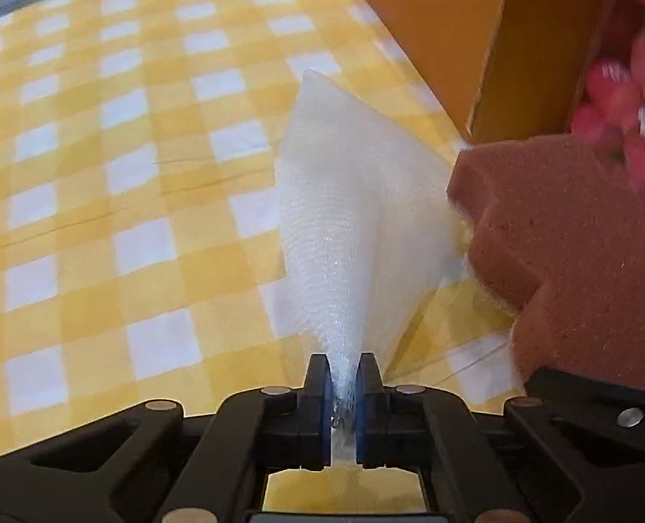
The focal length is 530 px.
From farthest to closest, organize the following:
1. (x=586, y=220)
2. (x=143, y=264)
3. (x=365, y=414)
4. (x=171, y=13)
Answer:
1. (x=171, y=13)
2. (x=143, y=264)
3. (x=586, y=220)
4. (x=365, y=414)

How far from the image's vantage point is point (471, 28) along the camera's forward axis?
0.784 ft

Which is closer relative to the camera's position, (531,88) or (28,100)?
(531,88)

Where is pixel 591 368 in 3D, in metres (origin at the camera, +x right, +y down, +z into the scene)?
(0.083, 0.034, 0.149)

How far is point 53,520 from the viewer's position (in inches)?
2.35

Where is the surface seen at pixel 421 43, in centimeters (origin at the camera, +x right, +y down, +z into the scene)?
(6.0, -13.3, 30.2)

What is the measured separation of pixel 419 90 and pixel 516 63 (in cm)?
8.3

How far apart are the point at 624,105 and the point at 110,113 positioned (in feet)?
0.961

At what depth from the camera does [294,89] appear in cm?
31.2

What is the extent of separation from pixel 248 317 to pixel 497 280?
104mm

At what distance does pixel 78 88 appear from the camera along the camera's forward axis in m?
0.324

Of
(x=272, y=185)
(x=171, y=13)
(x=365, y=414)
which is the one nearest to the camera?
(x=365, y=414)

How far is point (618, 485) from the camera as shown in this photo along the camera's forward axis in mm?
63

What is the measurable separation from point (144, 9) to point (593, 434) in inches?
16.91

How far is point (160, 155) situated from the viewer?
0.281 metres

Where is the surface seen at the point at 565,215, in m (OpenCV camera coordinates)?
(0.088, -0.016, 0.179)

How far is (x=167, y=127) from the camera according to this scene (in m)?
0.294

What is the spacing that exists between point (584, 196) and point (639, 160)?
6.7 cm

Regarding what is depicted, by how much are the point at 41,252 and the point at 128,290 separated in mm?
60

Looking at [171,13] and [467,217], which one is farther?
[171,13]

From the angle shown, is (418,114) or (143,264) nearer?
(143,264)

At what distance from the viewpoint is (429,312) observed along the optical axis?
0.728 ft

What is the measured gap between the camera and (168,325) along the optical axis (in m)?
0.222
